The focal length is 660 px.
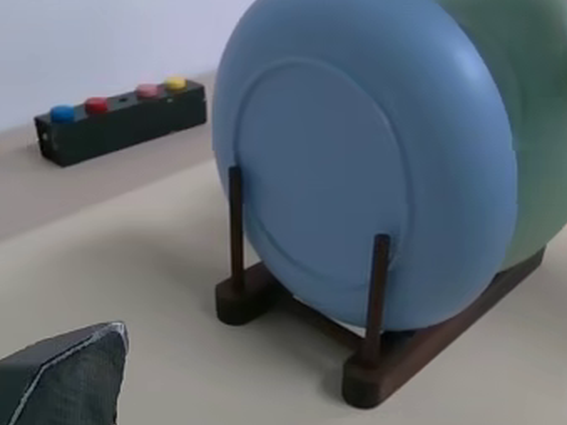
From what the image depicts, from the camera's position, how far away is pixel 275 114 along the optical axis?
1.072 feet

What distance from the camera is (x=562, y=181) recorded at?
0.35 metres

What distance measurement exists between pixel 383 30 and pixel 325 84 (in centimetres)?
3.6

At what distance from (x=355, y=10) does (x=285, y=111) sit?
5.9 cm

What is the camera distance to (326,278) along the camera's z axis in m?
0.34

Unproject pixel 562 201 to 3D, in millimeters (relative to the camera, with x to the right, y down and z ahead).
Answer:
(153, -6, 360)

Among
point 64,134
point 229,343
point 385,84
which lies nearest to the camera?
point 385,84

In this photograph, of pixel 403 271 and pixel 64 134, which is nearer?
pixel 403 271

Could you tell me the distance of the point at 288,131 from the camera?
32.4 centimetres

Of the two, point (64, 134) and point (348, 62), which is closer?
point (348, 62)

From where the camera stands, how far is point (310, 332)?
15.38 inches

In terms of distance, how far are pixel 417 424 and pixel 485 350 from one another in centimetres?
7.8

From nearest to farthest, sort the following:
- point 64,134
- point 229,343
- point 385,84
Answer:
1. point 385,84
2. point 229,343
3. point 64,134

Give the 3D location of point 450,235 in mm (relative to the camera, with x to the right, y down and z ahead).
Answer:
(73, 10, 287)

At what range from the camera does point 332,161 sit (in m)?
0.31

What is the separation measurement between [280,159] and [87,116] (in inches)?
13.47

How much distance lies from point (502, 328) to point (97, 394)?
1.144 ft

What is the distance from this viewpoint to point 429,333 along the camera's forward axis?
14.14 inches

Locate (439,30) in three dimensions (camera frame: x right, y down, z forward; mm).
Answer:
(62, -72, 273)

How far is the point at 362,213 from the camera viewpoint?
310 mm

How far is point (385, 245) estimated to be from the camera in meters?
0.30

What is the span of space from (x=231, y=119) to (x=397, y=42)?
106mm
